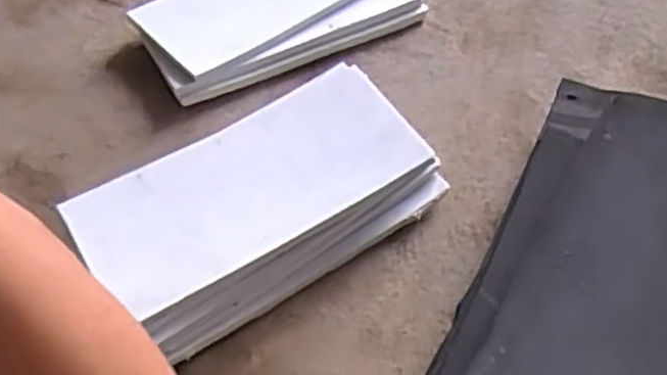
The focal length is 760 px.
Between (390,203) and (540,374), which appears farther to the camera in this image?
(390,203)

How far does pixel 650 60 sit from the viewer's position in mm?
788

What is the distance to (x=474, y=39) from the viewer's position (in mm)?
792

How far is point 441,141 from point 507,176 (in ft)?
0.224

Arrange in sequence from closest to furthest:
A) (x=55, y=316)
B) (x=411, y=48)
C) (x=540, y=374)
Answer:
(x=55, y=316)
(x=540, y=374)
(x=411, y=48)

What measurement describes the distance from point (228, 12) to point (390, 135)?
0.244 meters

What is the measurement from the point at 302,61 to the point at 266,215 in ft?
0.747

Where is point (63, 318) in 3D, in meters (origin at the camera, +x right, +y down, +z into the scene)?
(-0.090, 0.044, 0.255)

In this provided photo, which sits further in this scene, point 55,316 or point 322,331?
point 322,331

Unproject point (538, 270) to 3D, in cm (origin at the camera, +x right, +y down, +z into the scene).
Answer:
(15.1, 6.1, 55.8)

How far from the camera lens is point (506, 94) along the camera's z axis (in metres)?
0.747

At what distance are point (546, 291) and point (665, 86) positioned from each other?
339 millimetres

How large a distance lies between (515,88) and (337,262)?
0.271 meters

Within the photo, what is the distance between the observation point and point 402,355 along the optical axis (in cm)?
59.4

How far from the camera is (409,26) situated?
80.0 centimetres

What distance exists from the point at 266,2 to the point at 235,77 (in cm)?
9.4

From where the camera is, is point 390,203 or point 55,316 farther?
point 390,203

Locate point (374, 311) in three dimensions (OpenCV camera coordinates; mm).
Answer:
(33, 99, 613)

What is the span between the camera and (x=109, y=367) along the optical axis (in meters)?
0.262

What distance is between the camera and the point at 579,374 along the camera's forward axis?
1.685ft

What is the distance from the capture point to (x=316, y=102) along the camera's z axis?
648 mm

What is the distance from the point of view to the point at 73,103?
2.351 feet

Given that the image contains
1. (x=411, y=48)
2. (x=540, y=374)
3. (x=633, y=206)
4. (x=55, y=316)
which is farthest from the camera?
(x=411, y=48)
